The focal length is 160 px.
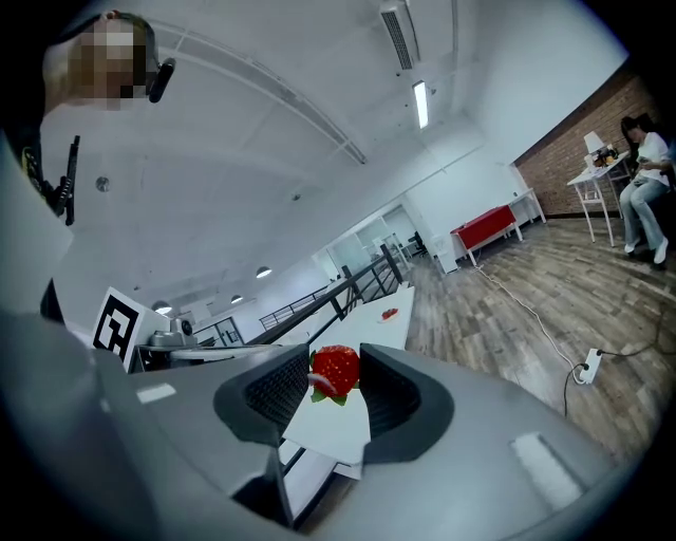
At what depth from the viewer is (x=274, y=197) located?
366.0 centimetres

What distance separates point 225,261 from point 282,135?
4.246 m

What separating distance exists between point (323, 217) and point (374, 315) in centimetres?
417.5

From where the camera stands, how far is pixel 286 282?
18.654 ft

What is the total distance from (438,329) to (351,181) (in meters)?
4.072

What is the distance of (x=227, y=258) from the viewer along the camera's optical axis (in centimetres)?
461.4

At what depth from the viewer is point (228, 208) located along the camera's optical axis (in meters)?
3.093

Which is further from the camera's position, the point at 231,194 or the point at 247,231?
the point at 247,231

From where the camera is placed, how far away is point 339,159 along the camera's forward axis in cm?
348.3

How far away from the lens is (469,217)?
9.706 feet

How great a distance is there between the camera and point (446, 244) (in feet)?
9.832

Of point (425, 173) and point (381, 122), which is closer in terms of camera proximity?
point (381, 122)

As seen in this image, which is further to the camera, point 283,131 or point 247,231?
point 247,231

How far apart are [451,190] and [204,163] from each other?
4973 mm

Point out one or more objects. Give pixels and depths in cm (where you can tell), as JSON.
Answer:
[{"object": "plate", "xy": [391, 312], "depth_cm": 88.7}, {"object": "red strawberry", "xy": [336, 368]}]

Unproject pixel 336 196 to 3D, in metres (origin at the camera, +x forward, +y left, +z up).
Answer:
(4.397, 0.027, 2.061)

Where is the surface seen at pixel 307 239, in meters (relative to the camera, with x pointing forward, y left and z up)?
(5.177, 0.979, 0.908)

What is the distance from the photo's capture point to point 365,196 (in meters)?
4.035
